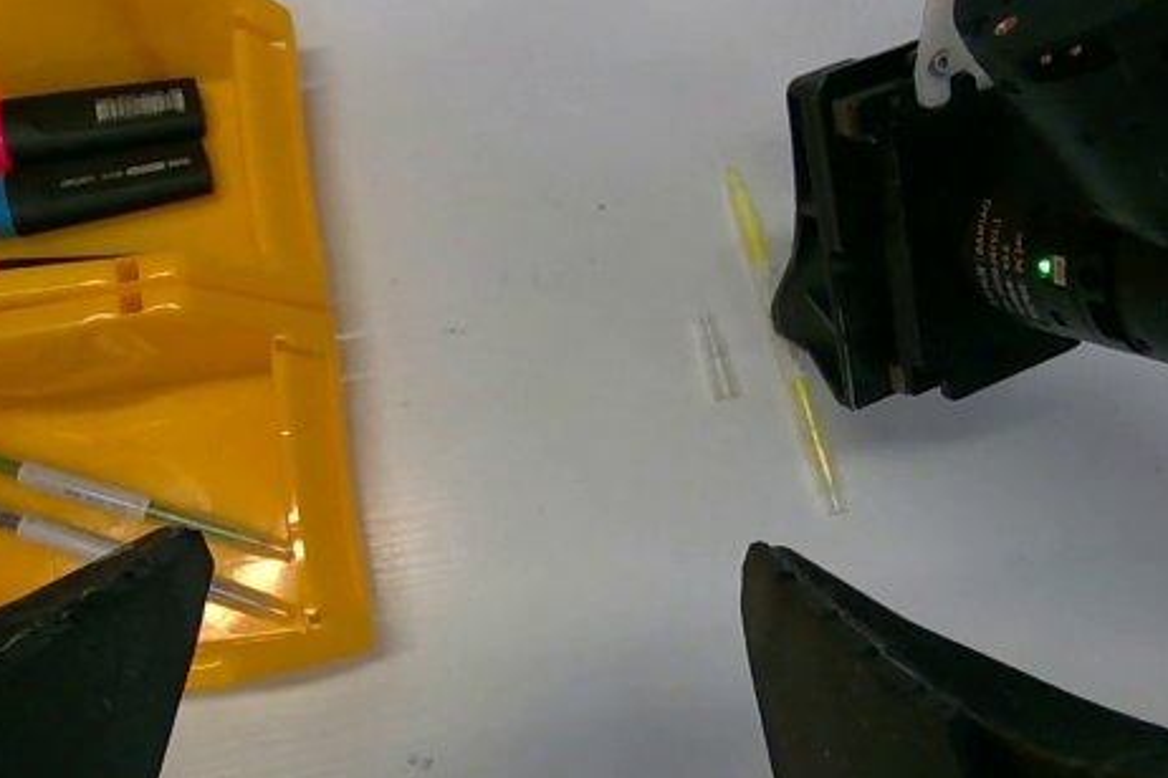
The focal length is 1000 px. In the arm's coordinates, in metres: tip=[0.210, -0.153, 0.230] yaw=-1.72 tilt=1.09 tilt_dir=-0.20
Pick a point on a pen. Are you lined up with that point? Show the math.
Pen: at (807, 428)
Where the gripper would land if lowered vertically: (434, 615)
Gap right in the picture ≈ 0.143 m
Gap up in the picture ≈ 0.074 m
Picture right, in the arm's axes = (cos(yaw), sin(yaw)) = (cos(-1.72), sin(-1.72)) = (-0.149, -0.989)
Picture up, in the arm's axes = (-sin(yaw), cos(yaw)) = (0.989, -0.149)
Move = gap right × picture right + gap up × picture up = 0.143 × (-0.149, -0.989) + 0.074 × (0.989, -0.149) = (0.052, -0.152) m
New position = tip + move = (0.210, -0.153) + (0.052, -0.152) = (0.262, -0.305) m
Length of the move = √(0.052² + (-0.152)²) = 0.161 m
Lined up (within 0.02 m)? 0.161 ≥ 0.02, so no
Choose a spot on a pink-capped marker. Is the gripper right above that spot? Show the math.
Pink-capped marker: at (54, 125)
Where the gripper would land if lowered vertically: (434, 615)
Gap right in the picture ≈ -0.147 m
Gap up in the picture ≈ 0.177 m
Picture right, in the arm's axes = (cos(yaw), sin(yaw)) = (cos(-1.72), sin(-1.72)) = (-0.149, -0.989)
Picture up, in the arm's axes = (-sin(yaw), cos(yaw)) = (0.989, -0.149)
Move = gap right × picture right + gap up × picture up = -0.147 × (-0.149, -0.989) + 0.177 × (0.989, -0.149) = (0.197, 0.119) m
New position = tip + move = (0.210, -0.153) + (0.197, 0.119) = (0.407, -0.034) m
Length of the move = √(0.197² + 0.119²) = 0.230 m
Lined up (within 0.02 m)? 0.230 ≥ 0.02, so no
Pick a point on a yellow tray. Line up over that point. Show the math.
Yellow tray: at (269, 112)
Where the gripper would land if lowered vertically: (434, 615)
Gap right in the picture ≈ -0.065 m
Gap up in the picture ≈ 0.174 m
Picture right, in the arm's axes = (cos(yaw), sin(yaw)) = (cos(-1.72), sin(-1.72)) = (-0.149, -0.989)
Picture up, in the arm's axes = (-sin(yaw), cos(yaw)) = (0.989, -0.149)
Move = gap right × picture right + gap up × picture up = -0.065 × (-0.149, -0.989) + 0.174 × (0.989, -0.149) = (0.182, 0.038) m
New position = tip + move = (0.210, -0.153) + (0.182, 0.038) = (0.392, -0.115) m
Length of the move = √(0.182² + 0.038²) = 0.186 m
Lined up already (within 0.02 m)? 0.186 ≥ 0.02, so no
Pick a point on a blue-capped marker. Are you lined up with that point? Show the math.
Blue-capped marker: at (66, 195)
Where the gripper would land if lowered vertically: (434, 615)
Gap right in the picture ≈ -0.140 m
Gap up in the picture ≈ 0.150 m
Picture right, in the arm's axes = (cos(yaw), sin(yaw)) = (cos(-1.72), sin(-1.72)) = (-0.149, -0.989)
Picture up, in the arm's axes = (-sin(yaw), cos(yaw)) = (0.989, -0.149)
Move = gap right × picture right + gap up × picture up = -0.140 × (-0.149, -0.989) + 0.150 × (0.989, -0.149) = (0.169, 0.116) m
New position = tip + move = (0.210, -0.153) + (0.169, 0.116) = (0.379, -0.037) m
Length of the move = √(0.169² + 0.116²) = 0.205 m
Lined up (within 0.02 m)? 0.205 ≥ 0.02, so no
